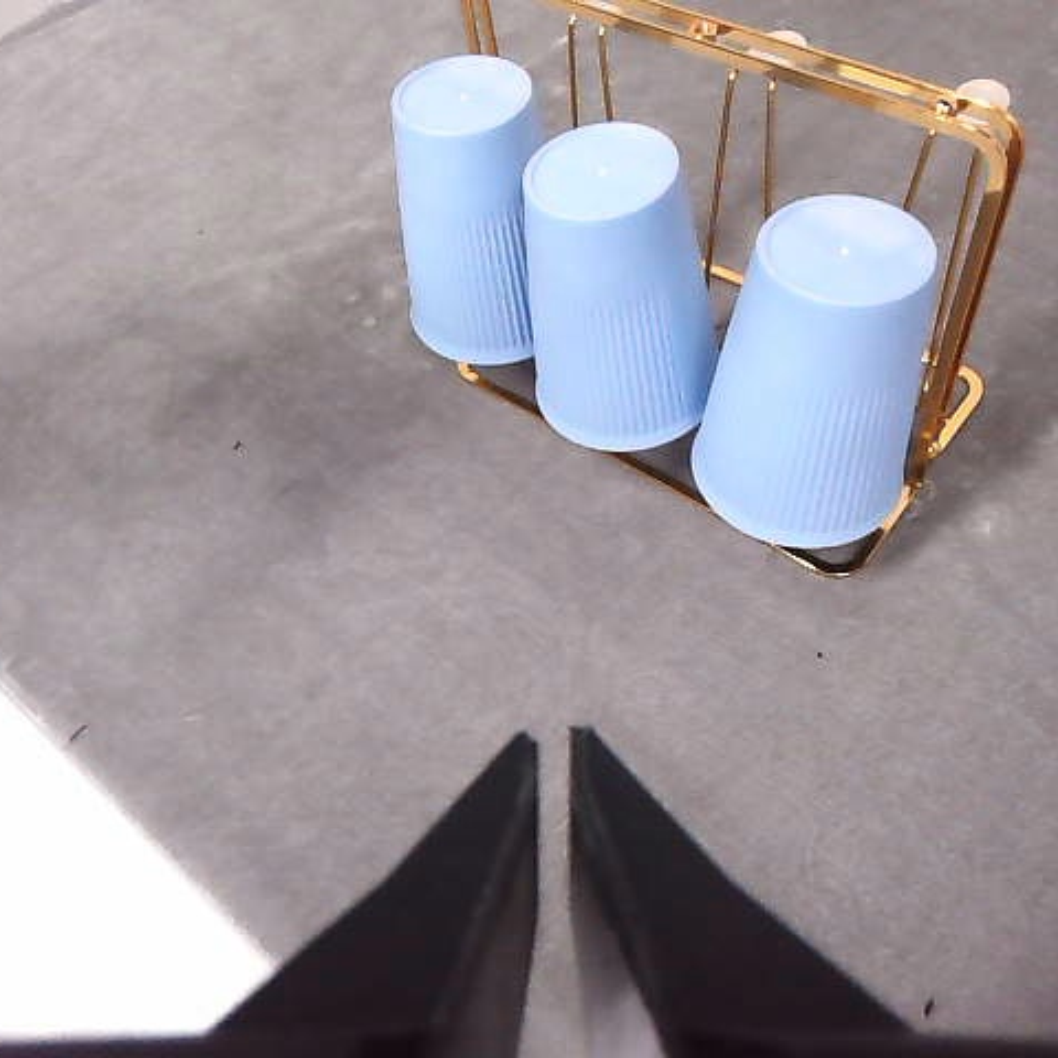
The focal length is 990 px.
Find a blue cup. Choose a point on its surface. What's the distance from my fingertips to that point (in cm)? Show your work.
Where the fingertips would meet: at (556, 764), depth ≈ 12.3 cm
Blue cup: at (807, 424), depth ≈ 33.4 cm
Forward = object depth - fingertip depth = 33.4 - 12.3 = 21.1 cm
Right of the fingertips ≈ 8.6 cm
Down from the fingertips ≈ -6.4 cm
Total distance = sqrt(forward^2 + right^2 + down^2) = sqrt(21.1^2 + 8.6^2 + (-6.4)^2) = 23.7 cm
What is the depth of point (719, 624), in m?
0.410
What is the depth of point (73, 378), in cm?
55.1
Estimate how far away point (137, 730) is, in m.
0.423
